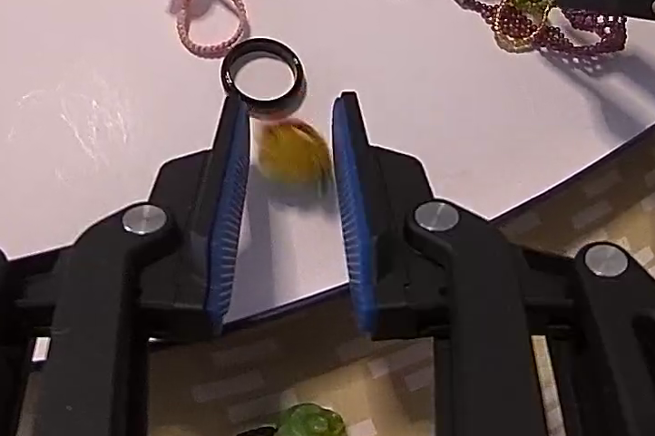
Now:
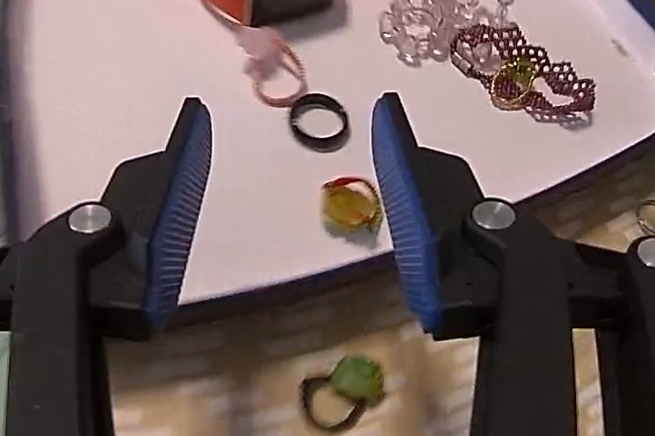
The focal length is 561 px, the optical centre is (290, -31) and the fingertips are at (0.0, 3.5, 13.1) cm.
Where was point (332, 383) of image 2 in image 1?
out of view
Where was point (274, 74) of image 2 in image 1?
[207, 13]
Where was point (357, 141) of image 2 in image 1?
[313, 103]
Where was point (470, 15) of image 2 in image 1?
out of view
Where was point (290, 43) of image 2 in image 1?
out of view
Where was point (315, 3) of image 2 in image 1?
out of view
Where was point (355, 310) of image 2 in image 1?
[310, 343]
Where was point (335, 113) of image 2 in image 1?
[286, 64]
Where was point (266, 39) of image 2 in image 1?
out of view
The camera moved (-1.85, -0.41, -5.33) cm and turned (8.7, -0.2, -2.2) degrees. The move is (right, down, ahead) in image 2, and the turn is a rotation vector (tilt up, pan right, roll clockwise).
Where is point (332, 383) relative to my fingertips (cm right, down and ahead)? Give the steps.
Match in image 1: out of view, so can't triangulate
Depth ≈ 12.3 cm
Right of the camera ≈ 1.2 cm
Down from the camera ≈ 11.5 cm
From the fingertips = (right, down, depth) - fingertips = (1.2, 11.5, 12.3) - (0.0, 3.5, 13.1) = (1.2, 8.0, -0.8) cm
Between the fingers? no
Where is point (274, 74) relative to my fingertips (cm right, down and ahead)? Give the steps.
Match in image 1: (207, 13)
Lens distortion: small
Without the rotation = (207, 13) rotated by (-8.7, 0.2, 2.2) degrees = (204, 97)
Parallax in x = 204 - 274 = -70 px
Pixels from centre = 204 - 290 = -86 px
Depth = (focal length · move right - pixels from centre · move ahead) / parallax = (561 · (-1.85) - (-86) · (-5.33)) / (-70) = (-1037.85 - 458.38) / (-70) = -1496.23 / (-70) = 21.4 cm
Right of the camera = (x - centre x) · depth / focal length = (274 - 290) · 21.4 / 561 = -0.6 cm
Down from the camera = (y - centre y) · depth / focal length = (74 - (-31)) · 21.4 / 561 = 4.0 cm
From the fingertips = (right, down, depth) - fingertips = (-0.6, 4.0, 21.4) - (0.0, 3.5, 13.1) = (-0.6, 0.5, 8.3) cm
Between the fingers? no
